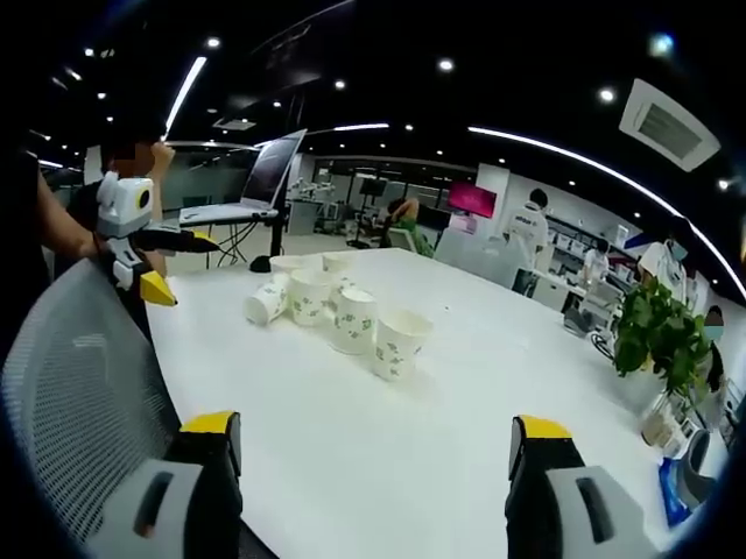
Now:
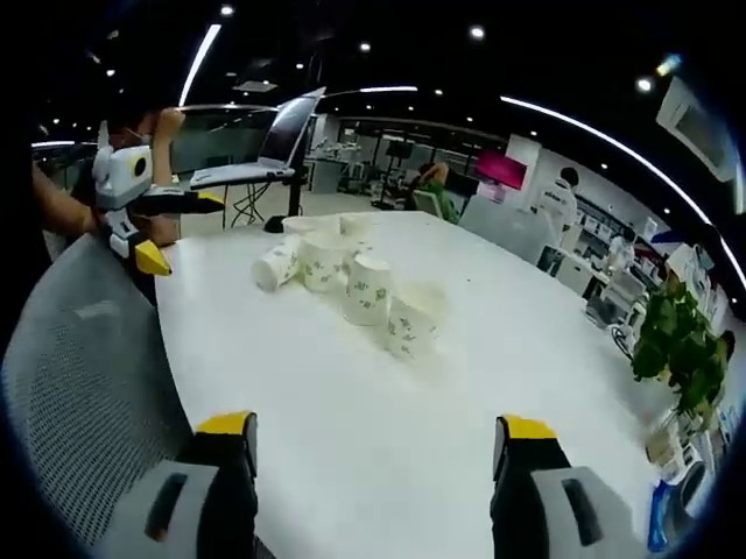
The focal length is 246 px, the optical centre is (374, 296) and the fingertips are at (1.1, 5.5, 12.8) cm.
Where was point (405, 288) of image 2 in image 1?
[390, 316]
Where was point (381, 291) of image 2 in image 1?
[367, 322]
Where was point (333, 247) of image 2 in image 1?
[320, 283]
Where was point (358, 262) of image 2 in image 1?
[345, 296]
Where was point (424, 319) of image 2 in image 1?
[411, 342]
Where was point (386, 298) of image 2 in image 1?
[372, 328]
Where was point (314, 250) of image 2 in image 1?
[301, 287]
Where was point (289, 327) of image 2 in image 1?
[282, 359]
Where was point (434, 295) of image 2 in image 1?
[419, 320]
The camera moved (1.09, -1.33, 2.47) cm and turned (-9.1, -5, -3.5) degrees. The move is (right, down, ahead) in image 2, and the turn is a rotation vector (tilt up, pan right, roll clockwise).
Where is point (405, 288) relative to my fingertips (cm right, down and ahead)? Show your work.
Same point in image 1: (390, 316)
Lens distortion: small
Corrected for the turn = (390, 316) rotated by (9.1, 5, 3.5) degrees = (412, 278)
Parallax in y = 278 - 288 = -10 px
Pixels from centre = 278 - 296 = -18 px
Depth = (focal length * move down - pixels from centre * move ahead) / parallax = (246 * (-1.33) - (-18) * 2.47) / (-10) = (-327.18 - (-44.46)) / (-10) = -282.72 / (-10) = 28.3 cm
Right of the camera = (x - centre x) * depth / focal length = (405 - 374) * 28.3 / 246 = 3.6 cm
Down from the camera = (y - centre y) * depth / focal length = (288 - 296) * 28.3 / 246 = -0.9 cm
Offset = (right, down, depth) - fingertips = (3.6, -0.9, 28.3) - (1.1, 5.5, 12.8) = (2.5, -6.4, 15.5) cm
Between the fingers? no
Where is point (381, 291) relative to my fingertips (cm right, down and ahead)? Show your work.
Same point in image 1: (367, 322)
Lens distortion: small
Corrected for the turn = (367, 322) rotated by (9.1, 5, 3.5) degrees = (388, 283)
Parallax in y = 283 - 291 = -8 px, too small to triangulate
Depth by eye ≈ 33.2 cm
Right of the camera = (x - centre x) * depth / focal length = (381 - 374) * 33.2 / 246 = 0.9 cm
Down from the camera = (y - centre y) * depth / focal length = (291 - 296) * 33.2 / 246 = -0.7 cm
Offset = (right, down, depth) - fingertips = (0.9, -0.7, 33.2) - (1.1, 5.5, 12.8) = (-0.2, -6.2, 20.4) cm
Between the fingers? no
